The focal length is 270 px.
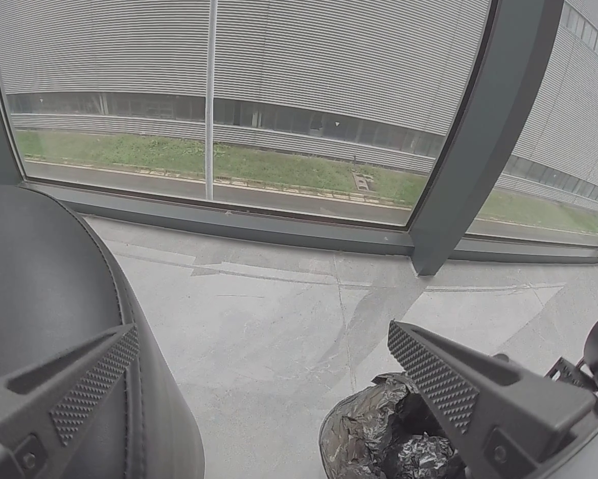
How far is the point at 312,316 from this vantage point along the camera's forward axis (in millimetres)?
644

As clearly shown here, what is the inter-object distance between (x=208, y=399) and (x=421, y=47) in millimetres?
868

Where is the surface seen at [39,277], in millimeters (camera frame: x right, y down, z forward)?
(-160, 32, 119)

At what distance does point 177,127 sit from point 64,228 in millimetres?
548

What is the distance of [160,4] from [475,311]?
116.1cm

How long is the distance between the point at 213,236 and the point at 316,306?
0.354 metres

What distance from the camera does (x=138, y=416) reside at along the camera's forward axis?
96 millimetres

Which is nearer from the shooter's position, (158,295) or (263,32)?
(263,32)

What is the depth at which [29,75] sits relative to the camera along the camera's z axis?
0.416 metres

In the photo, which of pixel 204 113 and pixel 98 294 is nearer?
pixel 98 294

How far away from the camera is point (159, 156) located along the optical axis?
2.137 feet

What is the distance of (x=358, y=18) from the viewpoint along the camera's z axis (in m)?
0.445

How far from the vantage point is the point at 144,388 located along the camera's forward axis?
109mm

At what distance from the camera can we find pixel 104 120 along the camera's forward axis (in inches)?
21.83

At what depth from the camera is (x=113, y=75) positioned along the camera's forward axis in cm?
47.6

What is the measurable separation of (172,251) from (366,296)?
0.541m

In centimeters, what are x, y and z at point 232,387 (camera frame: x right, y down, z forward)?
(-12.1, 29.3, 48.5)

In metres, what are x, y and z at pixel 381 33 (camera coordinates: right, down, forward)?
(0.199, -0.441, 0.468)

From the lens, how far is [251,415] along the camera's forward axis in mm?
455

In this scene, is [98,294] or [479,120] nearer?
[98,294]

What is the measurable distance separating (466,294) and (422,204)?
0.321 meters
